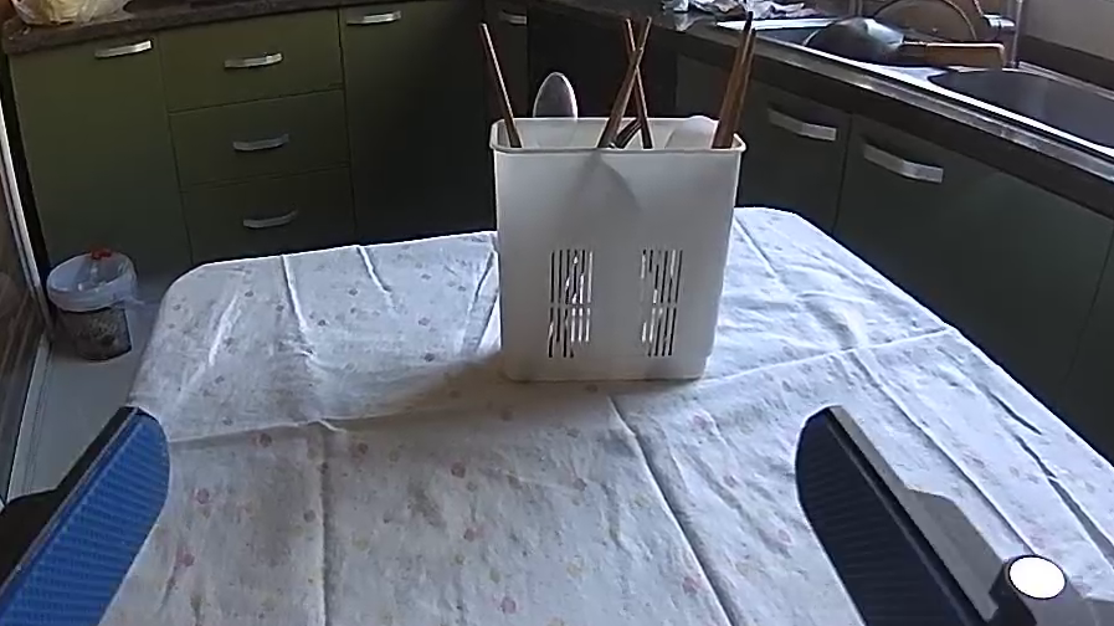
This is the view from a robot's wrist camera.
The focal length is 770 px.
[request] Give me the depth of the brown chopstick seen at (511, 134). In m, please. Roughly is fine.
[reply] 0.46
[request] Estimate the white plastic utensil caddy seen at (614, 240)'s real width, not how big it looks in the image. In m, please. Roughly is fine.
[reply] 0.13
[request] What distance is the white plastic utensil caddy seen at (614, 240) from the camera at? In m, please. Roughly is fine.
[reply] 0.43
